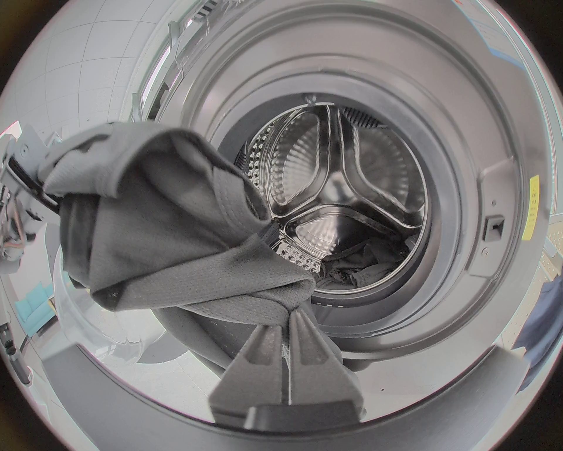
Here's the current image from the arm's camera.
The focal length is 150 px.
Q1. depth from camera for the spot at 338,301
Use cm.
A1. 24.3 centimetres

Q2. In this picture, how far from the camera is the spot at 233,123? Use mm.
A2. 136 millimetres

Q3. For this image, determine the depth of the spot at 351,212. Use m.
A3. 0.389 metres

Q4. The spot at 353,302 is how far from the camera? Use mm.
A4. 222 millimetres

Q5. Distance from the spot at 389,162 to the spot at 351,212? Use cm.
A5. 16.2 centimetres

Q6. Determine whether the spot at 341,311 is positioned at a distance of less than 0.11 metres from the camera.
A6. no

